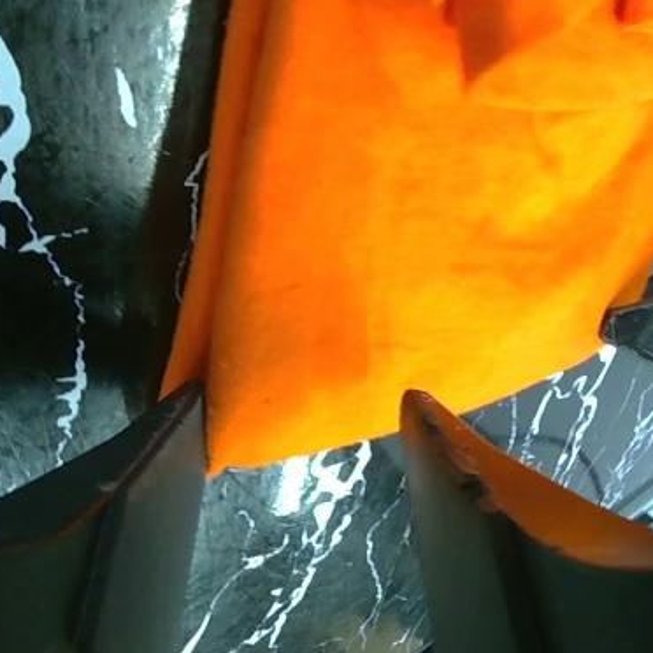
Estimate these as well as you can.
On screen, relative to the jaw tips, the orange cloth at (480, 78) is higher.
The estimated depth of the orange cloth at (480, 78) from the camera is 4.0 inches.
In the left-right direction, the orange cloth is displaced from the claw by 1.1 inches right.
